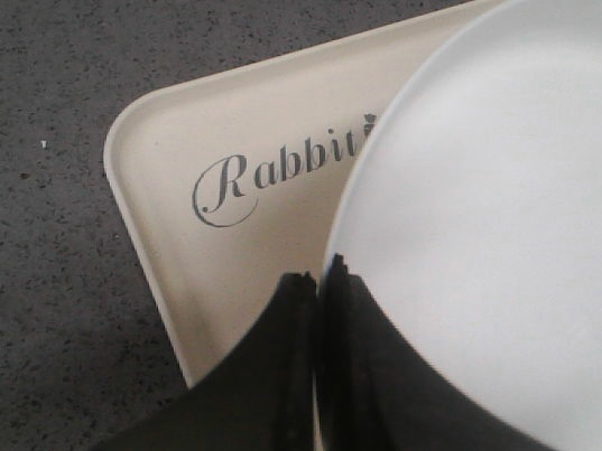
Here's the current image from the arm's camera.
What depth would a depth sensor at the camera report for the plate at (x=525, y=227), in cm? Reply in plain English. Roughly 17.4 cm.
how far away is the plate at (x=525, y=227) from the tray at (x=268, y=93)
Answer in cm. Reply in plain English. Somewhere around 14.8 cm.
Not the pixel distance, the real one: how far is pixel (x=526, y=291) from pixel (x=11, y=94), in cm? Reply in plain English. Looks like 23.1 cm.
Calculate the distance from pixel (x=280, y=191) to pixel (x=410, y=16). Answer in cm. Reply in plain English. Somewhere around 14.0 cm.
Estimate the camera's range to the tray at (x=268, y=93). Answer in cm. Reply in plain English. It's roughly 27.2 cm from the lens.
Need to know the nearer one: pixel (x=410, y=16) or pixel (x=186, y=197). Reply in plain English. I'd say pixel (x=186, y=197).
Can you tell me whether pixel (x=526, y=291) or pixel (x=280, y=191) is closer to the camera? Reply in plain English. It's pixel (x=526, y=291).
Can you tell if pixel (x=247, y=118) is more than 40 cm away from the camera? No.
